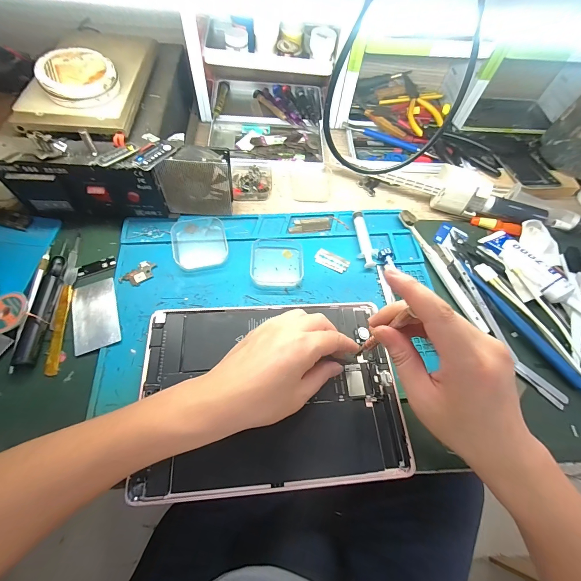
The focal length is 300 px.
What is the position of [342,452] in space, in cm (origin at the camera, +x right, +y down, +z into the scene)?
(4.7, 14.8, 27.1)

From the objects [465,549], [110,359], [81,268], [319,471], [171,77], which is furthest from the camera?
[465,549]

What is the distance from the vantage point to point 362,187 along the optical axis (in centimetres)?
44.2

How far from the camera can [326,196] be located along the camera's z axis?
430 mm

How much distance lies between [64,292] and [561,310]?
0.581 m

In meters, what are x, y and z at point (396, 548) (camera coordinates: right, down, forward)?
(0.153, 0.372, 0.428)

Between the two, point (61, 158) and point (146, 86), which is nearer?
point (61, 158)

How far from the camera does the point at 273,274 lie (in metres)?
0.360

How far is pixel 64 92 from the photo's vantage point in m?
0.295

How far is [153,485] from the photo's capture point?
0.249 metres

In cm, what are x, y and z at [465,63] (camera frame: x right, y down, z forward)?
(28.2, -36.6, 47.7)

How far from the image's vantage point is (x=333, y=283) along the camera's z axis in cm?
35.9

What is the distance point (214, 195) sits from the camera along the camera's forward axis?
0.364 metres

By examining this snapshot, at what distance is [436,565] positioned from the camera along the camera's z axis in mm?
420

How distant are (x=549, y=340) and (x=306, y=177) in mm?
366

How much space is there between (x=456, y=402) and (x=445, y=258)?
251mm

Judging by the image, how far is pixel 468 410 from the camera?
189 millimetres

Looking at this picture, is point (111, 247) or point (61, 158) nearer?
point (61, 158)

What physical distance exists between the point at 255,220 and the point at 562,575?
412mm

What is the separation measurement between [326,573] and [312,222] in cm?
47.9

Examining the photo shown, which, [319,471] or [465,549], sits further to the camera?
[465,549]

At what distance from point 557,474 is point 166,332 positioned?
0.342 meters

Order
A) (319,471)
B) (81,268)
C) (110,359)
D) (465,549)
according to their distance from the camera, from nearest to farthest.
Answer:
1. (319,471)
2. (110,359)
3. (81,268)
4. (465,549)
